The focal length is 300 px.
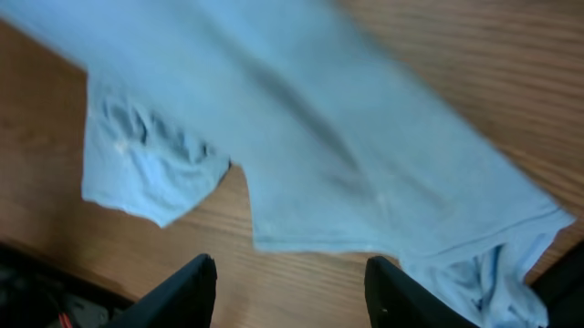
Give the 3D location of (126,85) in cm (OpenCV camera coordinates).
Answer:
(-18.1, -8.6, 32.6)

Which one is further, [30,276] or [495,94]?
[30,276]

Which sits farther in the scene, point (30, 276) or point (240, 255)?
point (30, 276)

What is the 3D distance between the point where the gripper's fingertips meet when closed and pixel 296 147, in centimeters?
21.4

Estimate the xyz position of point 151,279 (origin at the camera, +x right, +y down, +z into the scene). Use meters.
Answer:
(-0.191, 0.161, 0.405)

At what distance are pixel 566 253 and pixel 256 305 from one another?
0.337 meters

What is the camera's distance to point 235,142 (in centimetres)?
31.7

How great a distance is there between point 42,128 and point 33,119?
0.015 meters

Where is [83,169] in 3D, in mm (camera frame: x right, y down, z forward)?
(-262, 9, 374)

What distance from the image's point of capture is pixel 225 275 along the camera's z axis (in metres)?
0.377

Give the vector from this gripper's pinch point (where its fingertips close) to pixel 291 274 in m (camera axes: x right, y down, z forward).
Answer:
(0.003, 0.100, 0.260)

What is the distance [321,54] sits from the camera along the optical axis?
0.897 ft

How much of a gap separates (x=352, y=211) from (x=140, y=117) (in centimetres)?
25.8

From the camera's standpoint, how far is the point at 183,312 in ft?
0.231

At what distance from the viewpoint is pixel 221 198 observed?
0.345 m

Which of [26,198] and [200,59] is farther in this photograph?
[26,198]

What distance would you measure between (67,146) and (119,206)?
100 millimetres

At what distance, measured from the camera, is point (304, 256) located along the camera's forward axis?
0.344m

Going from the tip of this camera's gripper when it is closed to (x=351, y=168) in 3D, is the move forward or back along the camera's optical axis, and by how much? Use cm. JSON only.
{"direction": "forward", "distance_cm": 20.3}

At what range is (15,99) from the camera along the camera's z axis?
0.366 meters

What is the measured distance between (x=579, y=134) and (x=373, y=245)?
206mm

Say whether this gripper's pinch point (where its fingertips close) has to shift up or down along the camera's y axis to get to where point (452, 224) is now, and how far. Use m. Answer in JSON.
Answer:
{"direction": "down", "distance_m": 0.026}

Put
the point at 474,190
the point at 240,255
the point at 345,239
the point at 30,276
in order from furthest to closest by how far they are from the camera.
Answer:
the point at 30,276, the point at 240,255, the point at 345,239, the point at 474,190

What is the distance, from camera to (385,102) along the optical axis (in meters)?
0.274

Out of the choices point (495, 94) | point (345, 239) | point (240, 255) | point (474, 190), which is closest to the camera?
point (495, 94)

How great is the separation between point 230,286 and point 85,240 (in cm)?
21.8

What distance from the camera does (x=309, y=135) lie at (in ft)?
0.973
